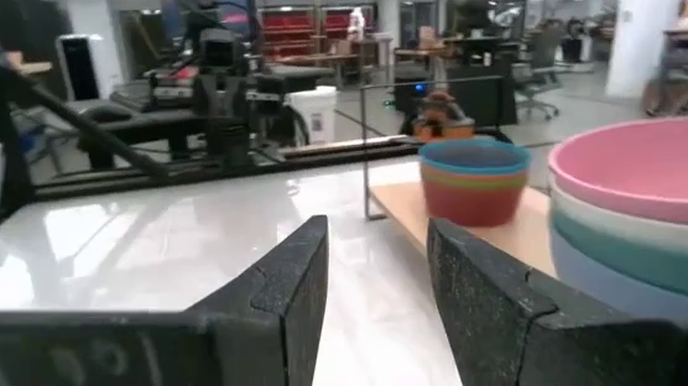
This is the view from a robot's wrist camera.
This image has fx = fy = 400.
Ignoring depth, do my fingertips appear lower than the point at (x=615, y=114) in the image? Yes.
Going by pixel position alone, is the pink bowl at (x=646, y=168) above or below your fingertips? In the frame, the pink bowl at (x=646, y=168) is above the fingertips.
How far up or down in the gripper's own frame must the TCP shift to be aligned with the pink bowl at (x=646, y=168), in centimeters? Move 5.0 centimeters down.
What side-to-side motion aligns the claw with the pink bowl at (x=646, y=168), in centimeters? Best guess: 21.4 centimeters to the right.
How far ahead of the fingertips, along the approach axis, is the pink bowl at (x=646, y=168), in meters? About 0.177 meters, forward only.
